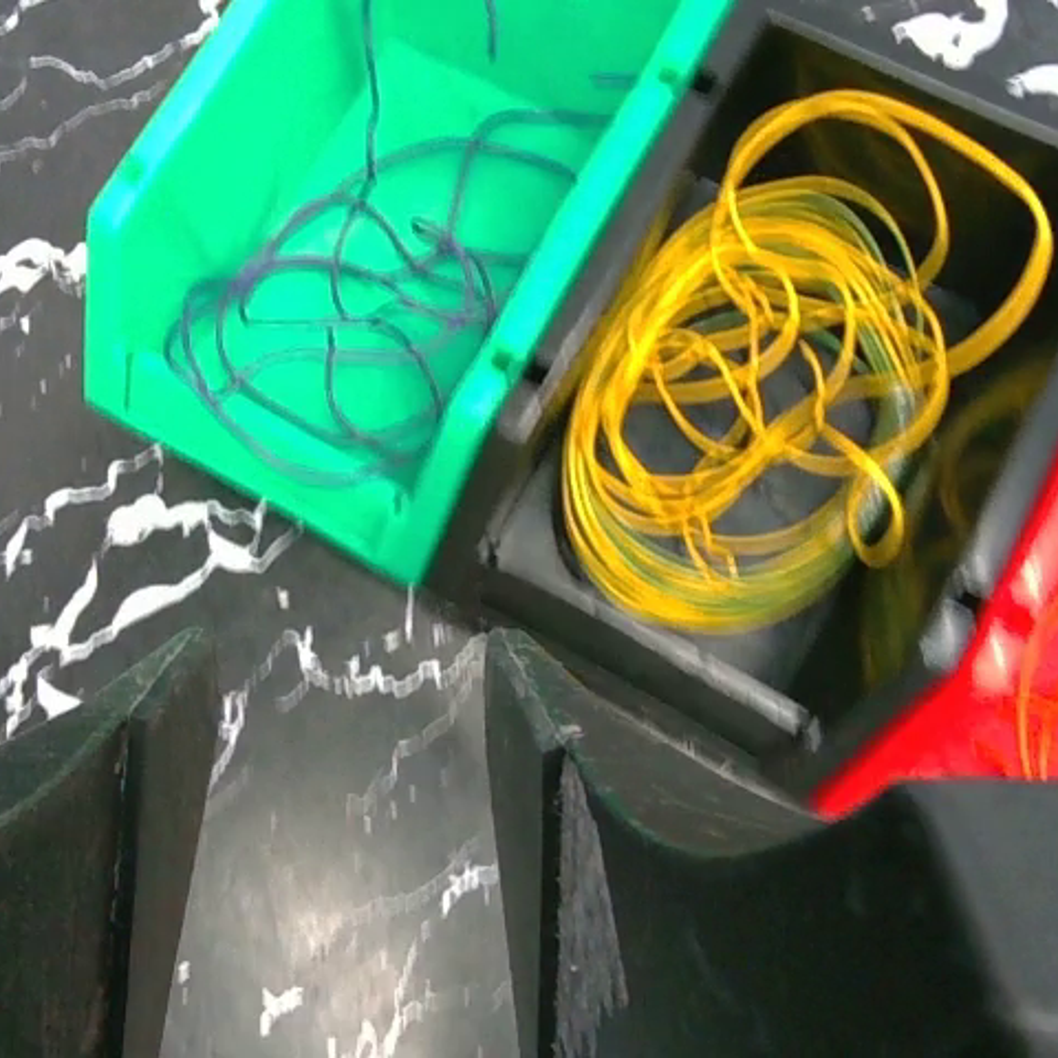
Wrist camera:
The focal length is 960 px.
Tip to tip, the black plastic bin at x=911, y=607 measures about 17.8 centimetres.
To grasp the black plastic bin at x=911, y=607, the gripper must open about 11.6 centimetres.
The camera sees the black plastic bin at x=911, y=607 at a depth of 22.9 centimetres.
